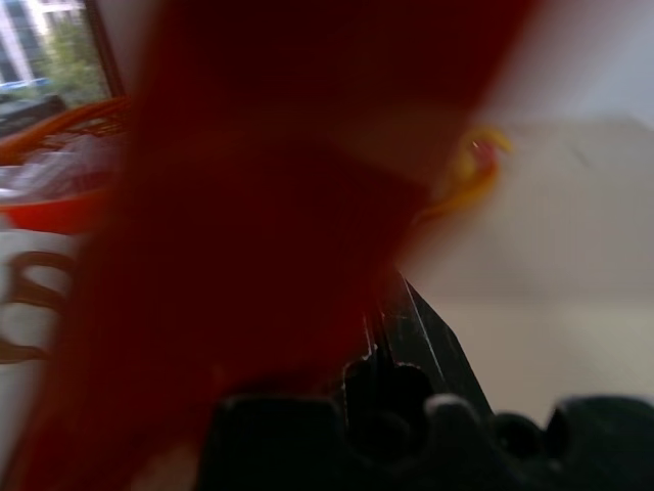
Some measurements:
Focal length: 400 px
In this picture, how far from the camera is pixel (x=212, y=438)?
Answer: approximately 53mm
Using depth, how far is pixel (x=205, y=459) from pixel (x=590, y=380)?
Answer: approximately 203mm
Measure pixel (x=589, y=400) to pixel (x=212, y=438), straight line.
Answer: approximately 53mm
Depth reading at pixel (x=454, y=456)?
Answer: approximately 52mm
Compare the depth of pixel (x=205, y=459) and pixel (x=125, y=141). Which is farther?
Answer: pixel (x=125, y=141)
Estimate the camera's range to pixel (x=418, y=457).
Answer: approximately 53mm
